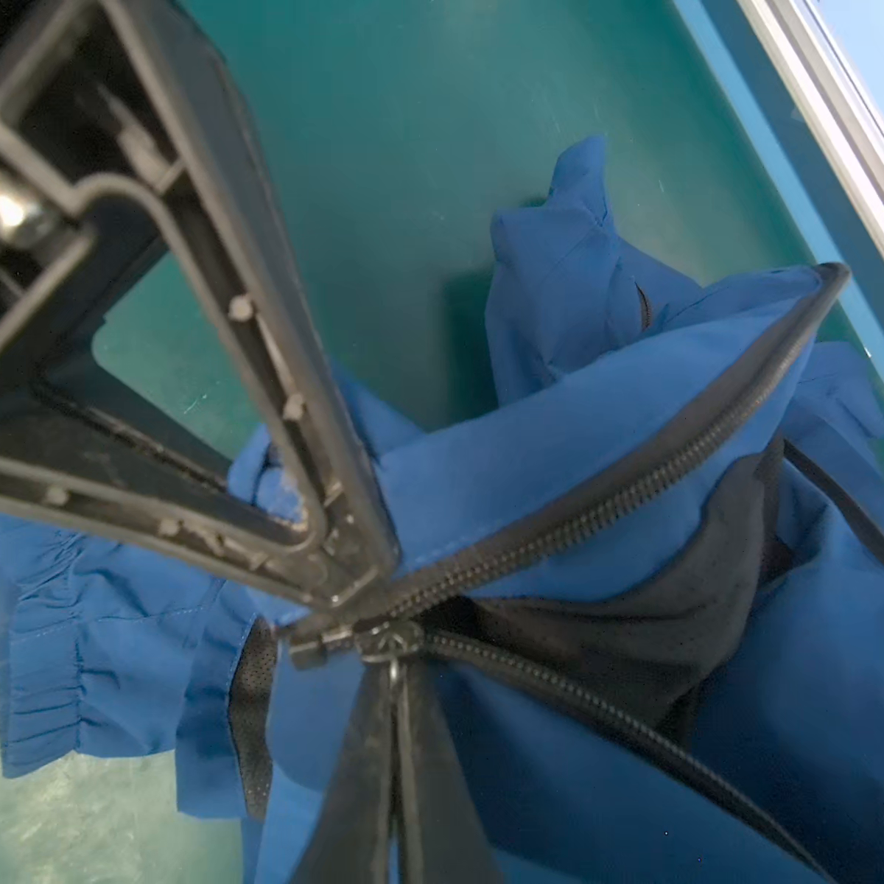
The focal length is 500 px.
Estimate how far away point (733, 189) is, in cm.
44.3
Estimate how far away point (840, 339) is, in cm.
43.1
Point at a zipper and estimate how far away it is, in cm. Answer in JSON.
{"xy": [317, 628], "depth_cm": 8.9}
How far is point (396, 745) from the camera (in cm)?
7.3
